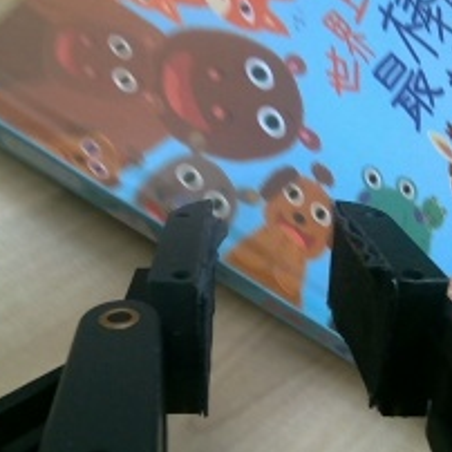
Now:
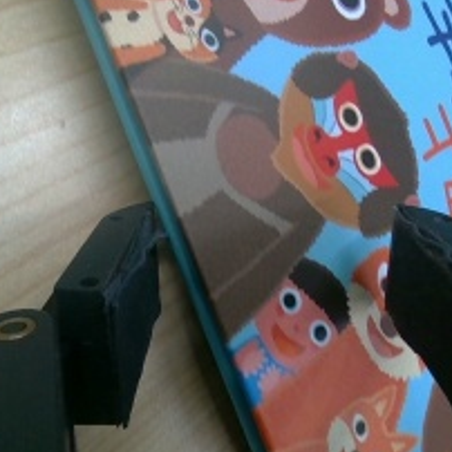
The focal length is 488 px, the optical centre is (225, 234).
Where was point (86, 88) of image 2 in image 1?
hidden
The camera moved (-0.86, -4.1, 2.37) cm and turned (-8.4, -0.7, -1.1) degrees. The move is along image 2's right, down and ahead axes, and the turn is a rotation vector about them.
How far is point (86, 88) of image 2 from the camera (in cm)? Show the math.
Same point in image 1: hidden, so can't triangulate
Depth ≈ 10.9 cm
